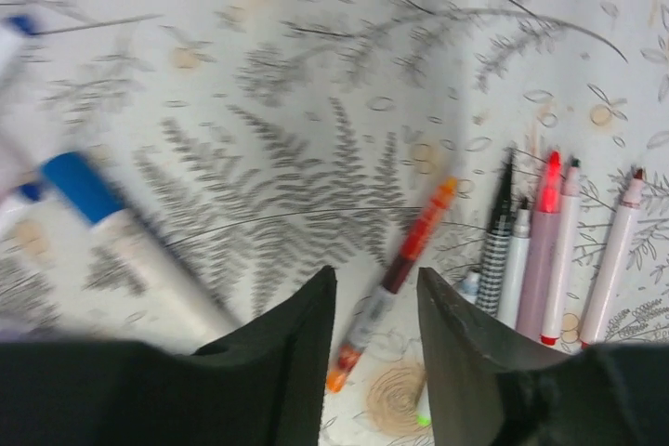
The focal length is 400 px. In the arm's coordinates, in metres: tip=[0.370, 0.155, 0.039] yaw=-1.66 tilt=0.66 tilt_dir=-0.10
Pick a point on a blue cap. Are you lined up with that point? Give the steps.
Blue cap: at (67, 171)
Where the gripper would land if lowered straight down: (377, 250)
Error right in the image ≈ -0.128 m
Error up in the image ≈ 0.039 m
Image right, in the arm's axes = (cos(yaw), sin(yaw)) = (cos(-1.66), sin(-1.66)) = (-0.089, -0.996)
Image up, in the arm's axes = (-sin(yaw), cos(yaw)) = (0.996, -0.089)
Move = error right * image right + error up * image up = -0.128 * (-0.089, -0.996) + 0.039 * (0.996, -0.089) = (0.050, 0.124) m
Target = tip + move = (0.370, 0.155) + (0.050, 0.124) = (0.420, 0.279) m
Distance to move = sqrt(0.050^2 + 0.124^2) = 0.134 m
Lined up (within 0.02 m)? 0.134 >= 0.02, so no
